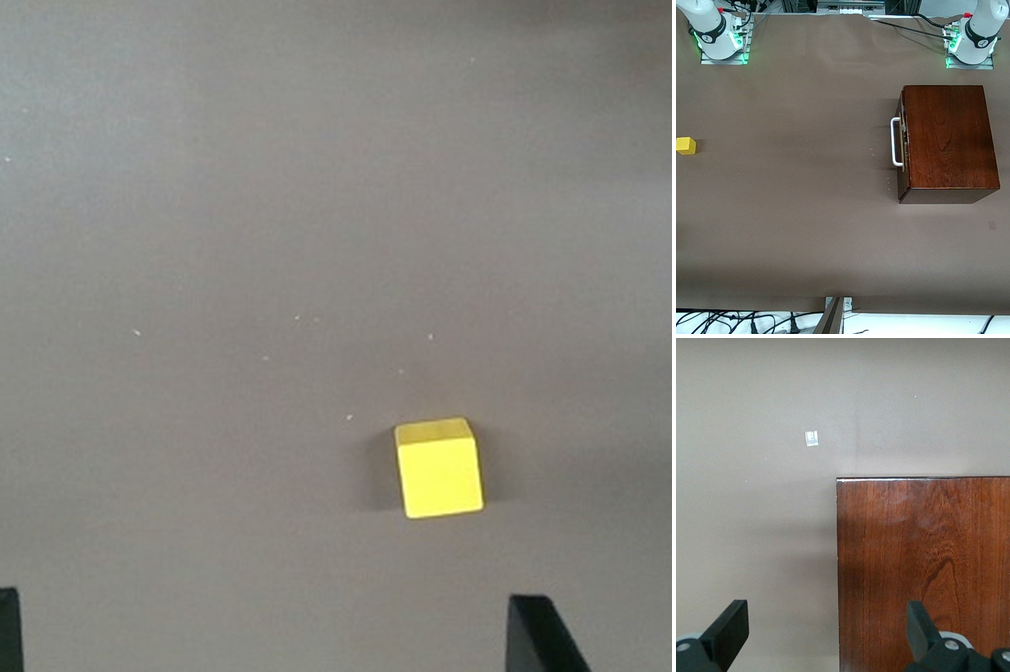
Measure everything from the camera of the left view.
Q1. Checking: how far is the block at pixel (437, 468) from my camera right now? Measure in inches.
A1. ~20.6 in

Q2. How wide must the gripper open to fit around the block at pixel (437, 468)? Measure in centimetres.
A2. ~5.3 cm

